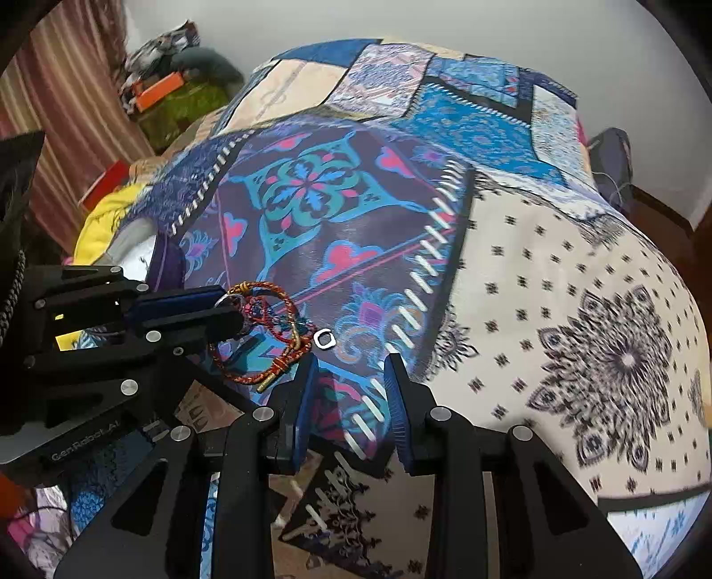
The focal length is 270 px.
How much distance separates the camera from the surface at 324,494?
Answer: ~10.0 cm
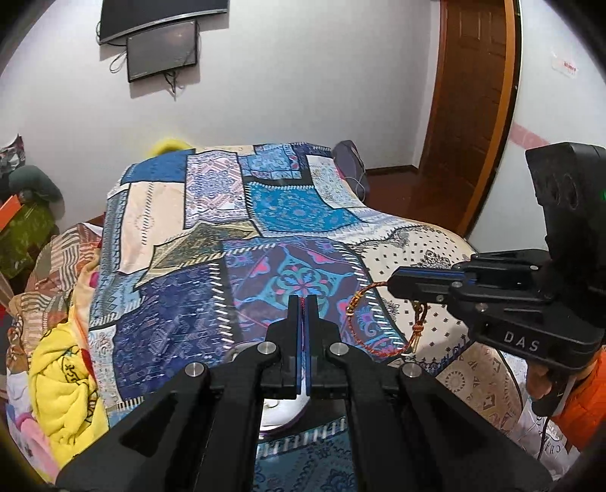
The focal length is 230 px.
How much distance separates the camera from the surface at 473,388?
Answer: ~19.2 cm
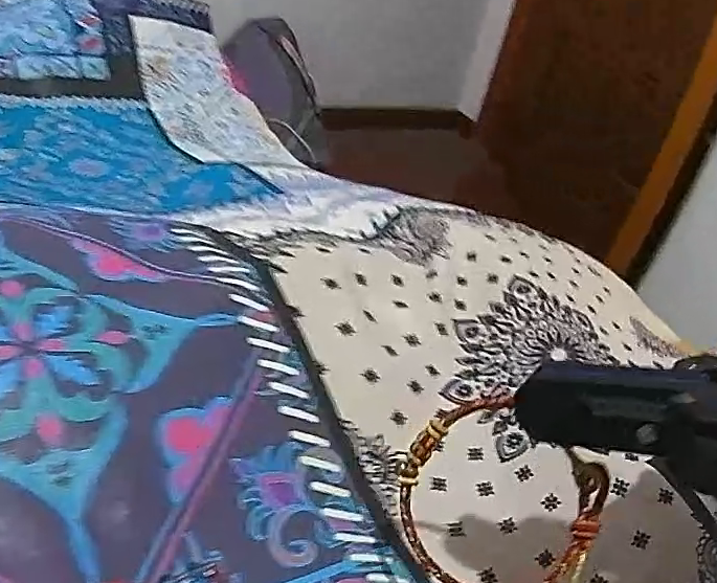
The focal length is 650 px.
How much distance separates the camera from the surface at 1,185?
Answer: ~39.6 cm
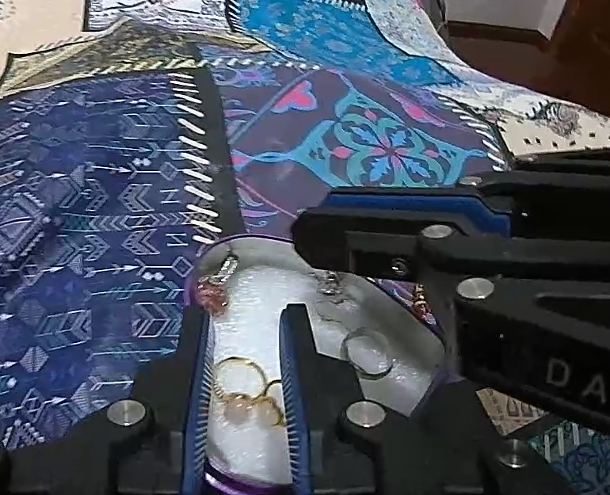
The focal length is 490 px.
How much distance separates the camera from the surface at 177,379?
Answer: ~9.3 cm
